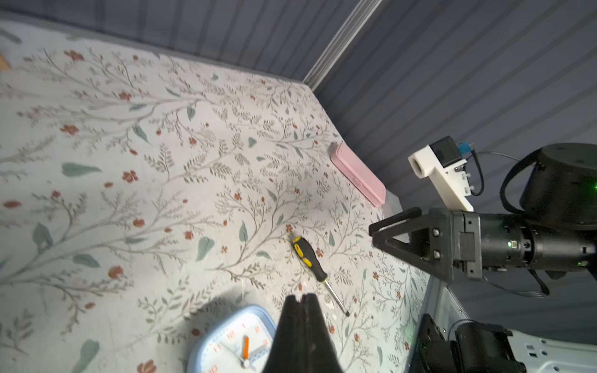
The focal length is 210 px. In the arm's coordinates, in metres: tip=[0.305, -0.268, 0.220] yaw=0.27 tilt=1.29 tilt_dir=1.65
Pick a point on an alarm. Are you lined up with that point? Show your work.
Alarm: pixel (226, 342)
Spot straight below the gripper: (203, 354)
Error right in the picture ≈ 0.021 m
Error up in the picture ≈ 0.011 m
Picture right, in the arm's axes = (cos(yaw), sin(yaw)) = (cos(0.27), sin(0.27)) = (0.964, 0.267)
Picture up, in the arm's axes = (-sin(yaw), cos(yaw)) = (-0.267, 0.964)
Move = error right · picture right + error up · picture up = 0.021 · (0.964, 0.267) + 0.011 · (-0.267, 0.964) = (0.017, 0.016) m
Goal = tip + move = (0.305, -0.268) + (0.017, 0.016) = (0.322, -0.252) m
Length of the move = √(0.017² + 0.016²) = 0.023 m
Lined up (within 0.02 m)? 0.023 ≥ 0.02, so no
